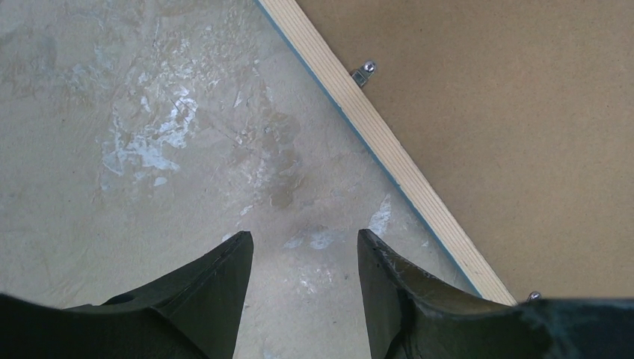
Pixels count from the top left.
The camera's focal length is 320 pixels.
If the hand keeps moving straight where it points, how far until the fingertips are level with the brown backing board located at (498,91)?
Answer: Roughly 3.2 in
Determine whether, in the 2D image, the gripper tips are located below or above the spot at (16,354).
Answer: Above
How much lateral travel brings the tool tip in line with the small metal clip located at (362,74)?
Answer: 1.2 in to the right
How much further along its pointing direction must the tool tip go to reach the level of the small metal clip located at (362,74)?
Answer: Roughly 3.5 in
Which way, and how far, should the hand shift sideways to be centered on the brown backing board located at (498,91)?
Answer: 4.3 in to the right
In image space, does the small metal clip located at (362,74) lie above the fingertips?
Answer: Yes
